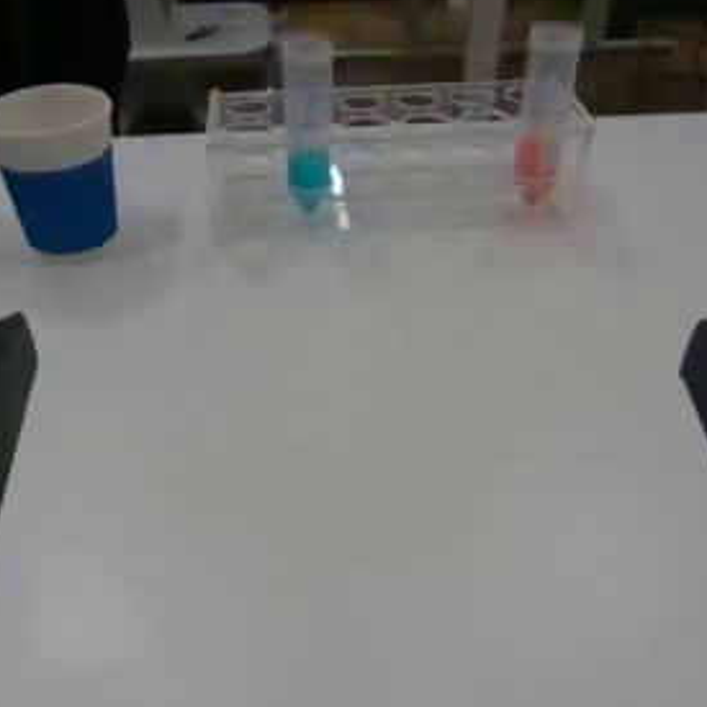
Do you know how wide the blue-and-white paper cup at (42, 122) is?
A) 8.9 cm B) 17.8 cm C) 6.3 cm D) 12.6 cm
C)
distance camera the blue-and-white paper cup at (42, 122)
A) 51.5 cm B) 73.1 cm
A)
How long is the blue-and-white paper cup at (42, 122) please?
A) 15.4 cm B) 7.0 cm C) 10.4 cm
C)
